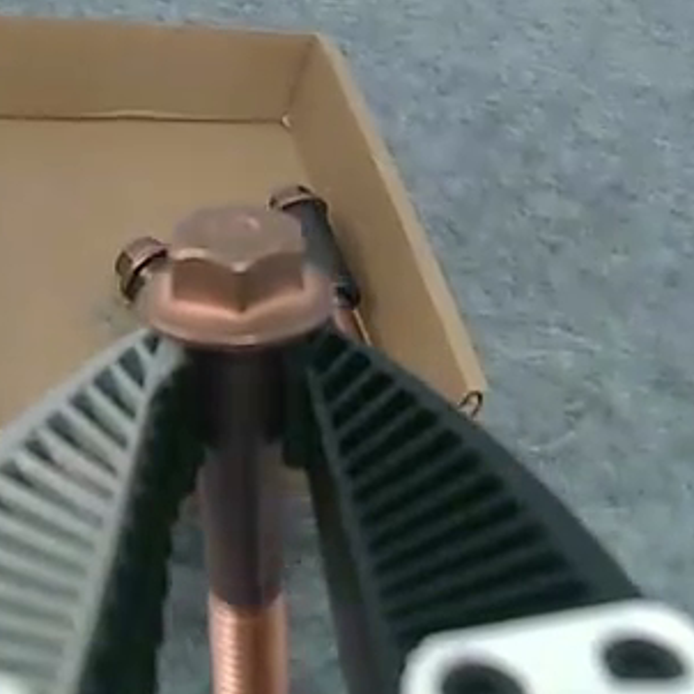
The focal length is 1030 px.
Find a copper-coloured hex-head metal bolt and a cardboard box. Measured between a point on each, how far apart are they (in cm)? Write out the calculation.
Copper-coloured hex-head metal bolt: at (145, 251), depth ≈ 29.4 cm
Cardboard box: at (8, 148), depth ≈ 33.5 cm
Offset in the image plane ≈ 6.1 cm
Depth offset = 33.5 − 29.4 = 4.1 cm
Total distance = √(offset in the image plane² + depth offset²) = √(6.1² + 4.1²) = 7.3 cm
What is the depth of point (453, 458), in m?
0.094
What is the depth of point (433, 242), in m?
0.350
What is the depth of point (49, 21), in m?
0.328
